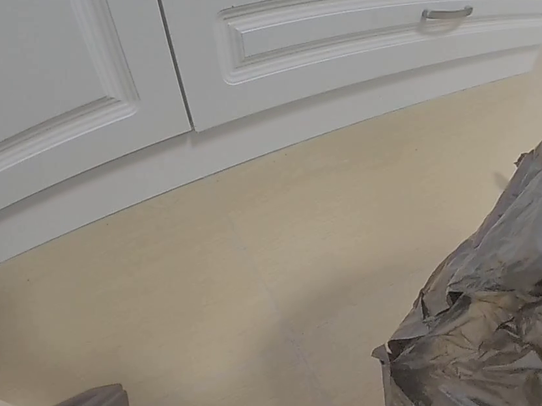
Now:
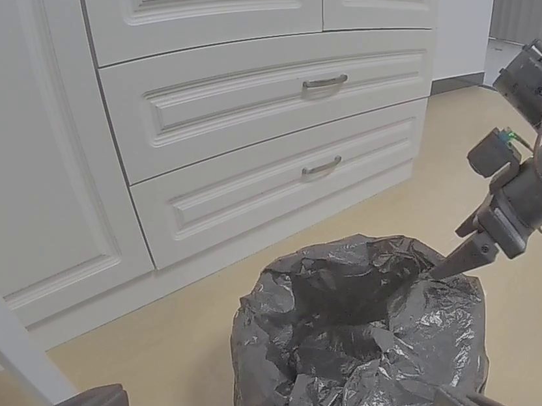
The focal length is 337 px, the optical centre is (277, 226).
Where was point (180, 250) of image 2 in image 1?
[233, 103]
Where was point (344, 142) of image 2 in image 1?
out of view
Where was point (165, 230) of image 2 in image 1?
[212, 64]
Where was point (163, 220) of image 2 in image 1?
[211, 46]
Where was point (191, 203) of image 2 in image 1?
[259, 24]
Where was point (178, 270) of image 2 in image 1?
[228, 138]
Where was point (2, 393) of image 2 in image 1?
out of view
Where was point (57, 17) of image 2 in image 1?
out of view
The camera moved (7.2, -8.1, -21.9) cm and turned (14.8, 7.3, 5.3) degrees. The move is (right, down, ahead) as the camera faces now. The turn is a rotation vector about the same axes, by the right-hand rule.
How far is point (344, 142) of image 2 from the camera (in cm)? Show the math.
In image 1: out of view, so can't triangulate
Estimated depth ≈ 74.5 cm
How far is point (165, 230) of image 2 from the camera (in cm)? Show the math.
In image 1: (212, 64)
Lens distortion: too large to triangulate
Estimated depth ≈ 58.2 cm
